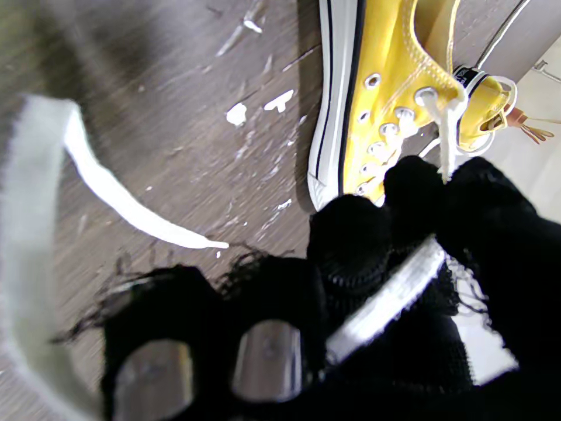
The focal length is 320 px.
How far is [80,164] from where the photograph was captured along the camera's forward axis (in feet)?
0.416

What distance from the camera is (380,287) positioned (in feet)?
0.284

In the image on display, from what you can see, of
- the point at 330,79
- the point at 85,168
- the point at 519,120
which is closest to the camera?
the point at 85,168

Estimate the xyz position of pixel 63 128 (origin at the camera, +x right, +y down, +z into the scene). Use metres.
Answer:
(-0.072, -0.027, 0.115)

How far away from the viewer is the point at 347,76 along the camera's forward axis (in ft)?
0.578

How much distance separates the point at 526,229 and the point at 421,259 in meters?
0.031

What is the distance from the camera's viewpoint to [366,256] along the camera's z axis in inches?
3.26

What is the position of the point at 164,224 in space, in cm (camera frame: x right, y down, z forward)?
(-6.1, 0.7, 17.8)

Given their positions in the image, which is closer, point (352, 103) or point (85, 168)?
point (85, 168)

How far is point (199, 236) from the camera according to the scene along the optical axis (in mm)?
206

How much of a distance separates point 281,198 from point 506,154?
1.794 ft

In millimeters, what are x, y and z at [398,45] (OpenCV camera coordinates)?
(64, -89, 167)

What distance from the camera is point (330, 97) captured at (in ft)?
0.625

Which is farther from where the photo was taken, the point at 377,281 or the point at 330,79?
the point at 330,79

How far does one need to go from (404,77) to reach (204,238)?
0.157m

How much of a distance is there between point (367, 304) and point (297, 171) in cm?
16.9

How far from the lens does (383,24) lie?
0.513 ft

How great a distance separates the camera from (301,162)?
0.787ft

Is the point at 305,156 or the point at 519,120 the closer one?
the point at 305,156

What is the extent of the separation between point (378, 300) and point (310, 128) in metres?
0.157

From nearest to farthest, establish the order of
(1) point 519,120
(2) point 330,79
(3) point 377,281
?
(3) point 377,281
(2) point 330,79
(1) point 519,120

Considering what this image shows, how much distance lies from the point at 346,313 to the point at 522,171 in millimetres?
645

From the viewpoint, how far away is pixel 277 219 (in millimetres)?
268
